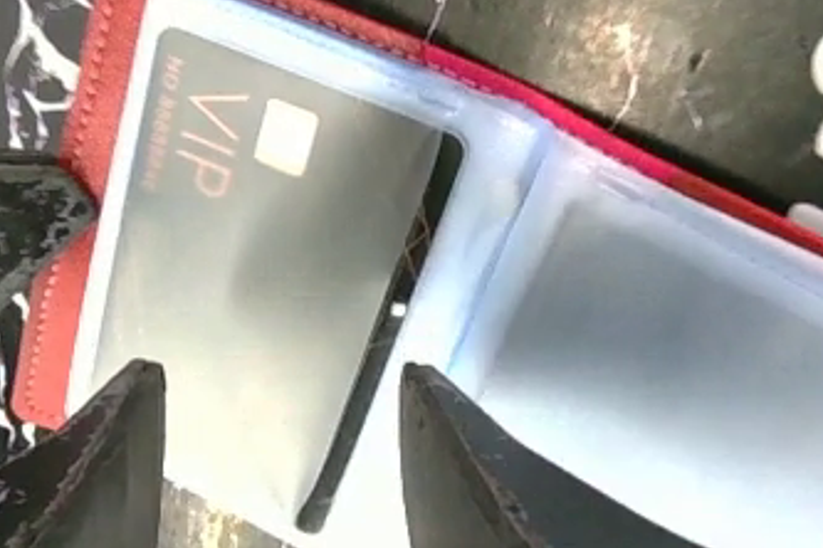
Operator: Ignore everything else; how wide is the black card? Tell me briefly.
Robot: The width across the black card works out to 5.3 cm.
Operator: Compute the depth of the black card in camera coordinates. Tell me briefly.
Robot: From where the picture was taken, the black card is about 16.0 cm away.
